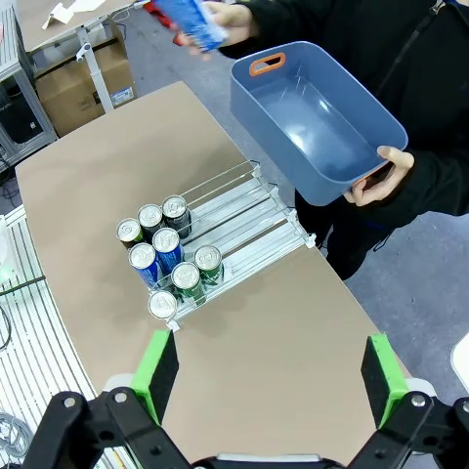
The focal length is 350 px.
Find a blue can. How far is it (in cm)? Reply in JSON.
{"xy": [144, 258], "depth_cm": 62.8}
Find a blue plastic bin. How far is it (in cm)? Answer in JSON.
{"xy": [309, 112], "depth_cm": 65.8}
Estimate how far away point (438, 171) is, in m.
0.570
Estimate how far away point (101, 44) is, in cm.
175.8
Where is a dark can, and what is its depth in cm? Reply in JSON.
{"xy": [177, 212], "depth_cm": 69.1}
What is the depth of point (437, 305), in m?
1.735
